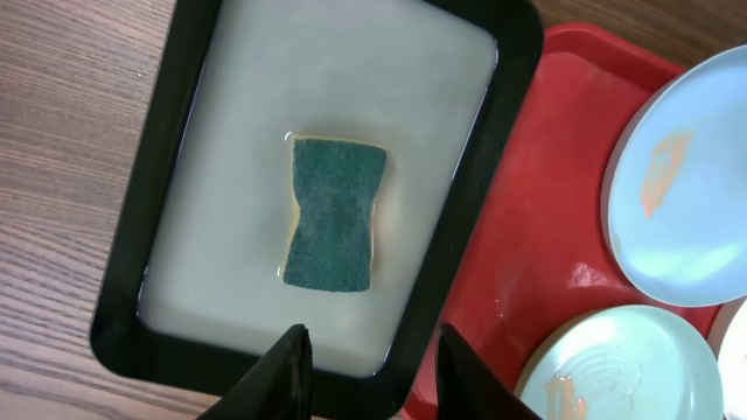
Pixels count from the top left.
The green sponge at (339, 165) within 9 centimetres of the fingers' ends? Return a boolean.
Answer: false
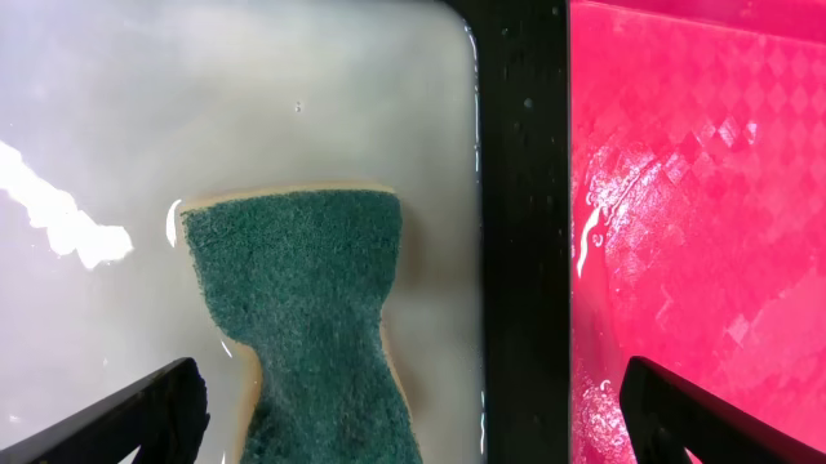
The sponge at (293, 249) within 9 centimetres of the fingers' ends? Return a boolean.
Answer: true
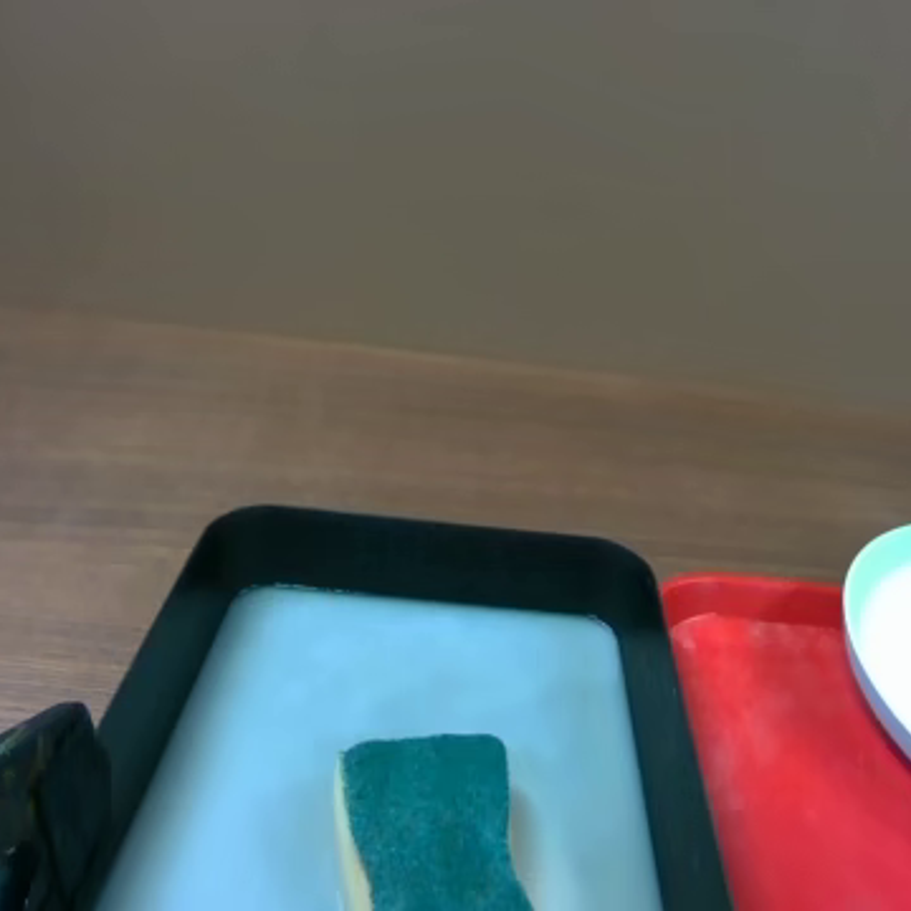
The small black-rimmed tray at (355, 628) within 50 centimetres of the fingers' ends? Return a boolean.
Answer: true
